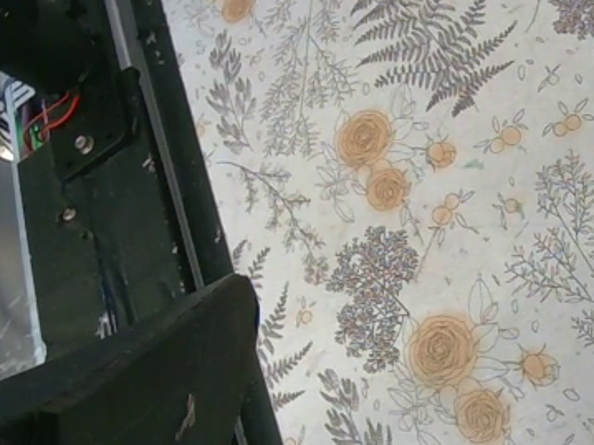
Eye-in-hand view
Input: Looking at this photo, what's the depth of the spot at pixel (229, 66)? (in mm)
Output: About 544 mm.
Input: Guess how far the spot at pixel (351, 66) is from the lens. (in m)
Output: About 0.480 m.
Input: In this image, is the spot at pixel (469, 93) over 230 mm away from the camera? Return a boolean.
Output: True
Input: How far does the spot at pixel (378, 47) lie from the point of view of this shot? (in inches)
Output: About 18.7 in.
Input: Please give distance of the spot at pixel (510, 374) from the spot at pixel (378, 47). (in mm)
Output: About 234 mm.
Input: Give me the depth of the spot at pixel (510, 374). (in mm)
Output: About 357 mm.
